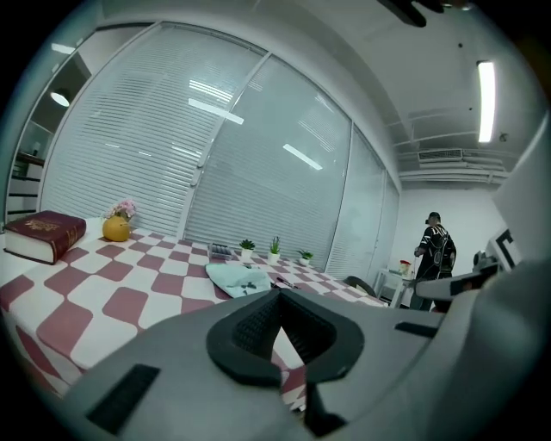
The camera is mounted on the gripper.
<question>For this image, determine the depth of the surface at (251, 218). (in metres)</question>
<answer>0.730 metres or so.</answer>
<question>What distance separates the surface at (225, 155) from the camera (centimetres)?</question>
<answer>61.9 centimetres.</answer>
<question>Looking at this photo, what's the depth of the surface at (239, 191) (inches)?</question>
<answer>It's roughly 26.8 inches from the lens.</answer>
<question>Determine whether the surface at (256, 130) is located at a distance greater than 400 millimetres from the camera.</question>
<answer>Yes.</answer>
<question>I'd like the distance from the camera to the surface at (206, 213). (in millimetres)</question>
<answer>613 millimetres.</answer>
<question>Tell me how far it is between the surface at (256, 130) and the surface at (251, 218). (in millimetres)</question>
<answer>Best guess: 527 millimetres.</answer>
